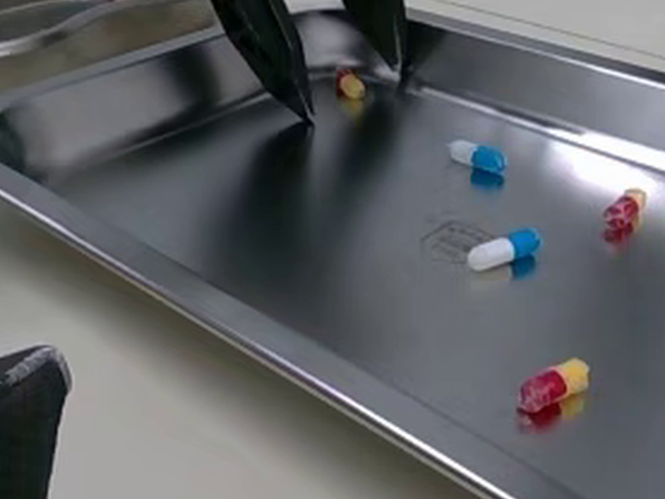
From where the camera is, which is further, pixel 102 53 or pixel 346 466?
pixel 102 53

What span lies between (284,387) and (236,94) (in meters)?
0.181

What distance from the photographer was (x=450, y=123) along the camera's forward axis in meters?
0.374

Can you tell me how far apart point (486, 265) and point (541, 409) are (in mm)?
64

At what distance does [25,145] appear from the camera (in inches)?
12.51

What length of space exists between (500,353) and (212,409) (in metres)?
0.077

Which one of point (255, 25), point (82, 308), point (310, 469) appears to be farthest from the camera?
point (255, 25)

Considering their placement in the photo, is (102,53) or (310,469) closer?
(310,469)

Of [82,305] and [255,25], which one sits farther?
[255,25]

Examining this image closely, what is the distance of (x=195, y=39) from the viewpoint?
369 mm

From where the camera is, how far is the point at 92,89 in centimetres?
34.0

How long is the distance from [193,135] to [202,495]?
193 millimetres

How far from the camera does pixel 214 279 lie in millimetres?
275

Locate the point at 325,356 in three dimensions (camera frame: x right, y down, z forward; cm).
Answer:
(-0.2, 2.4, 20.8)

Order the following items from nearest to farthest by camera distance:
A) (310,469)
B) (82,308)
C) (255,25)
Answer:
(310,469) → (82,308) → (255,25)

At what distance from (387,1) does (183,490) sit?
0.796 feet

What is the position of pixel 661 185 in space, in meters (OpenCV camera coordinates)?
(0.113, -0.021, 0.327)

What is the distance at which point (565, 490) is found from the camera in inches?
6.79

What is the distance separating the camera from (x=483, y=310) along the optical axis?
26.3 cm

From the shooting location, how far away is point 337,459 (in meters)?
0.207

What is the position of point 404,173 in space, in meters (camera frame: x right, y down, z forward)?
(0.025, -0.026, 0.336)

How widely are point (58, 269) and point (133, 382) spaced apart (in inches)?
2.49

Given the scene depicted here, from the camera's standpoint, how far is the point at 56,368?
9.7 cm
